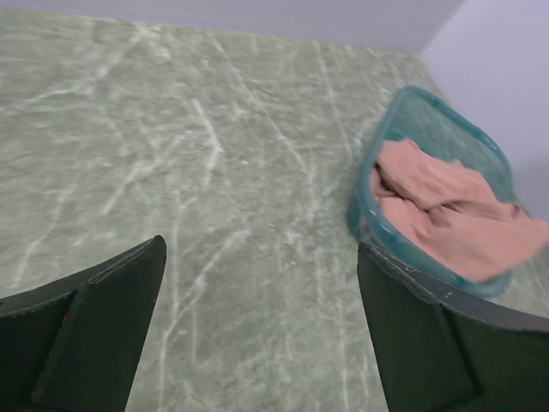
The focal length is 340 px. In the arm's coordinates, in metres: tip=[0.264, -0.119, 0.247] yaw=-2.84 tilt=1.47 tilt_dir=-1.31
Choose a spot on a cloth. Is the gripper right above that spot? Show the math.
Cloth: at (441, 203)
Where the gripper would land: (179, 345)
Offset right in the picture ≈ 0.322 m
Offset up in the picture ≈ 0.203 m
Picture right, in the arm's axes = (cos(yaw), sin(yaw)) = (cos(-2.84), sin(-2.84)) = (-0.955, -0.297)
Picture up, in the arm's axes = (-sin(yaw), cos(yaw)) = (0.297, -0.955)
Move = offset right × picture right + offset up × picture up = 0.322 × (-0.955, -0.297) + 0.203 × (0.297, -0.955) = (-0.247, -0.289) m
Goal = tip + move = (0.264, -0.119) + (-0.247, -0.289) = (0.017, -0.408) m
Length of the move = √((-0.247)² + (-0.289)²) = 0.380 m
Lined up (within 0.02 m)? 0.380 ≥ 0.02, so no
